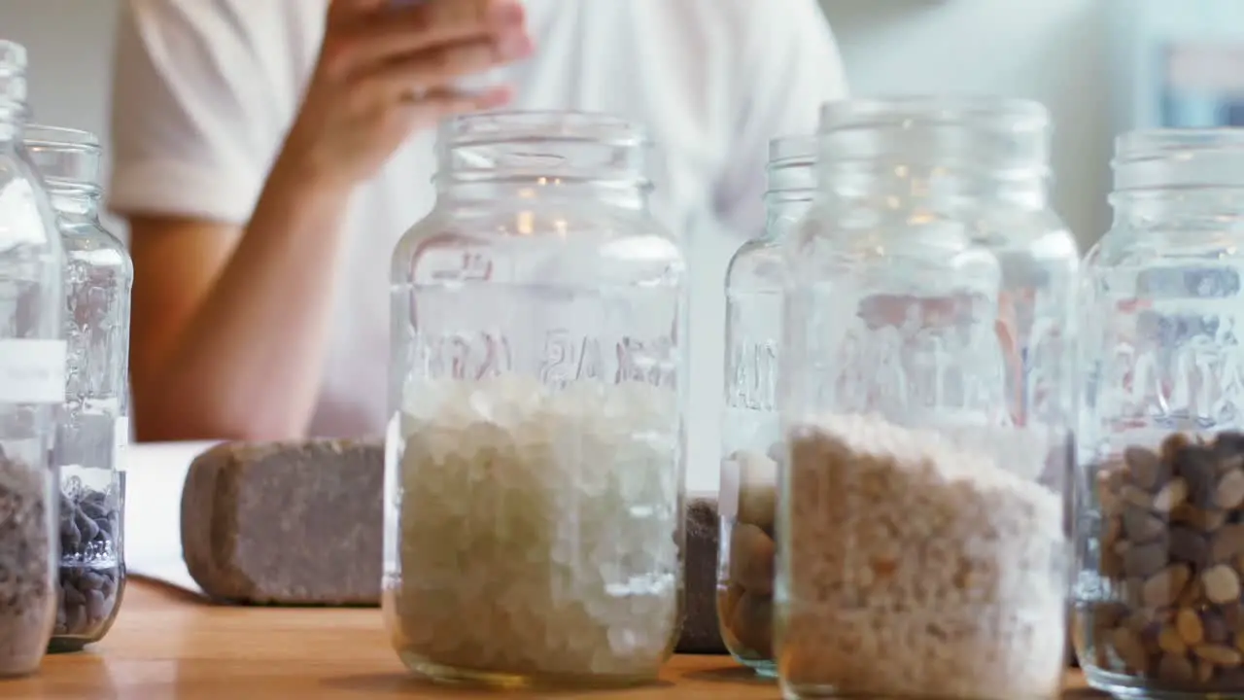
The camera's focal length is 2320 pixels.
> How wide is the tall jar at pixel (924,411), for grasping purposes in millimetres? A rough figure will do. Number only.
82
> What does the tall jar at pixel (924,411) measure lengthwise in millimetres? A rough figure will do. Number only.
168
> From where this photo was taken, how far away is the jar with gray pebbles at pixel (758,412) in millimetres? A rough figure will do. Number only.
767
> Guess the length of the jar with gray pebbles at pixel (758,412). (Unit: millimetres) A rough figure will do. Number only.
172
